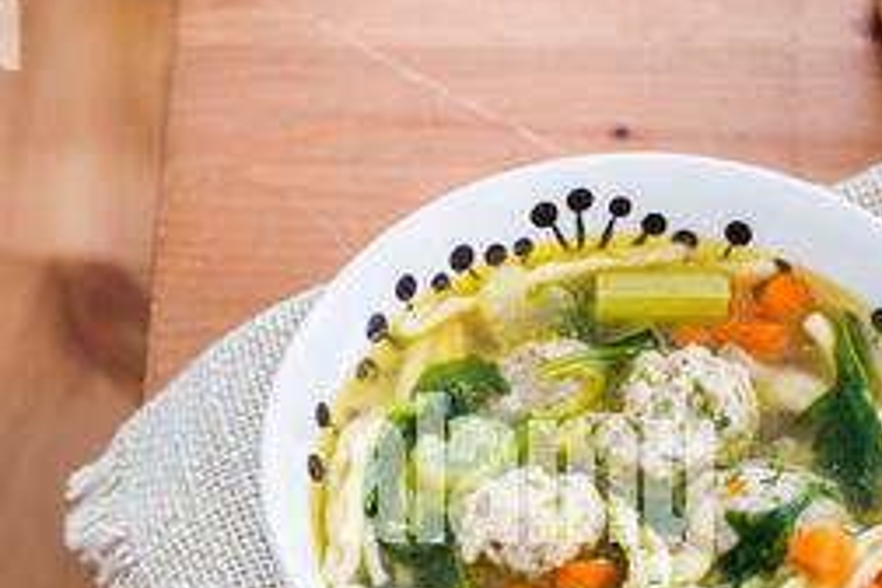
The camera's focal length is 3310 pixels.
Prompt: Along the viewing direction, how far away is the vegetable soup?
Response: Roughly 0.799 metres from the viewpoint.

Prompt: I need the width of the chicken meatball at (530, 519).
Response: 0.034 metres or so.

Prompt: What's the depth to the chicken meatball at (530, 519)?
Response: I'd estimate 0.782 metres.

